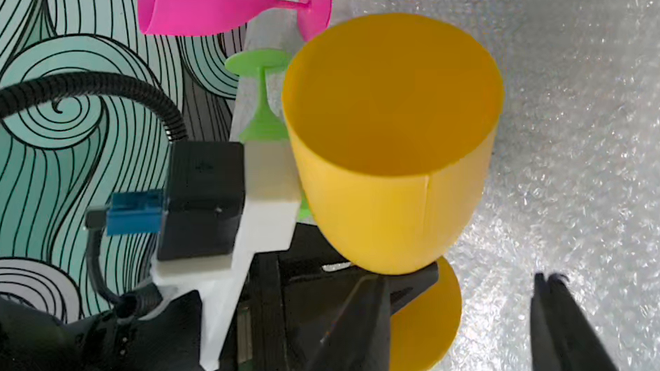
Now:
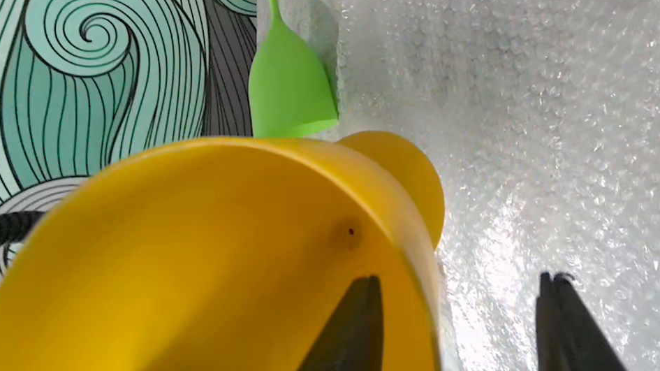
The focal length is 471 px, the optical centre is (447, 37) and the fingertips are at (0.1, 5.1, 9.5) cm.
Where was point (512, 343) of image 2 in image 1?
out of view
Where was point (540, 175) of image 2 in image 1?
[520, 272]
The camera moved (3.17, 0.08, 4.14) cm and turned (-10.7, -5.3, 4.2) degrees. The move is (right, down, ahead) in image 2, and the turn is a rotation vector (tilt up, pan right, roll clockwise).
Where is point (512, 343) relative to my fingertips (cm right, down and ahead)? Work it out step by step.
In image 1: out of view, so can't triangulate
Depth ≈ 31.2 cm
Right of the camera ≈ 4.3 cm
Down from the camera ≈ 18.9 cm
From the fingertips = (right, down, depth) - fingertips = (4.3, 18.9, 31.2) - (0.1, 5.1, 9.5) = (4.2, 13.8, 21.7) cm
Between the fingers? no
